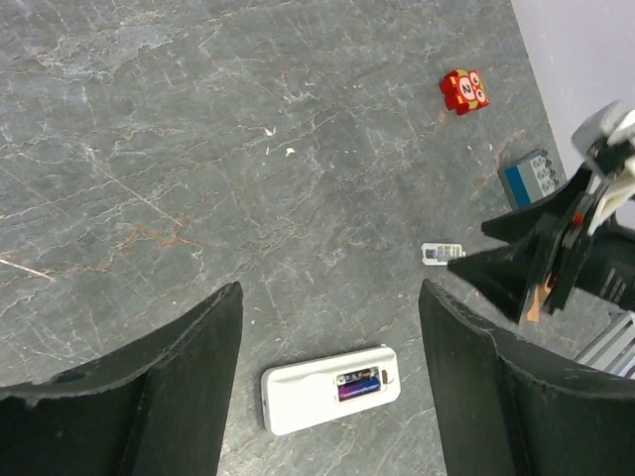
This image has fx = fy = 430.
Depth check: is the spot at pixel (610, 339) in front of the spot at pixel (251, 115) from the camera's point of view? True or false?

False.

Determine whether the spot at pixel (537, 337) is positioned at a distance of less than 100cm from the camera. True or false?

True.

If you measured from the camera, would the spot at pixel (291, 137) or the spot at pixel (5, 151) be closer?

spot at pixel (5, 151)

Checking: how far is the spot at pixel (81, 405) from my camera right now (centimeters)? Leave out the unit.

5.3

I want to know how far the spot at pixel (495, 311) is from the camera. I need it in centimeters. Leave out the unit.

51.0

